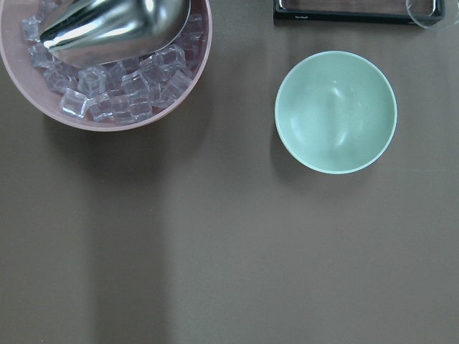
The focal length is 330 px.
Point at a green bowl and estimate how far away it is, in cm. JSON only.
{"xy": [337, 105], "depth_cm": 41.1}
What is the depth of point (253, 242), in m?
0.409
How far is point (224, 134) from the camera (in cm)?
41.1
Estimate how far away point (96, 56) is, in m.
0.329
